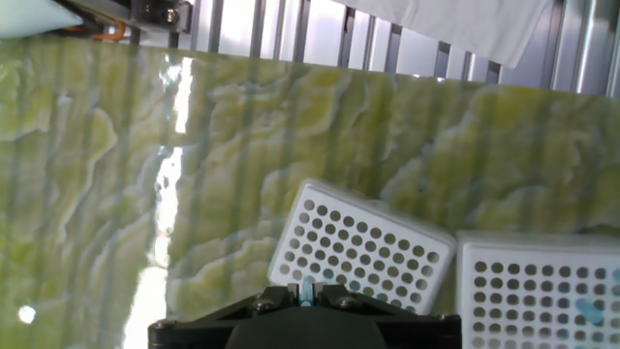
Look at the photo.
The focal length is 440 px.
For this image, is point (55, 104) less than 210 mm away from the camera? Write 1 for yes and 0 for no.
0
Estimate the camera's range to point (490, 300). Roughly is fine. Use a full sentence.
The estimated depth of point (490, 300) from the camera is 295 mm.
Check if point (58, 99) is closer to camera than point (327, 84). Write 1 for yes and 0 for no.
0
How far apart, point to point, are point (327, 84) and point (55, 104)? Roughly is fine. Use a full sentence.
Taking depth into account, point (327, 84) and point (55, 104) are 271 mm apart.
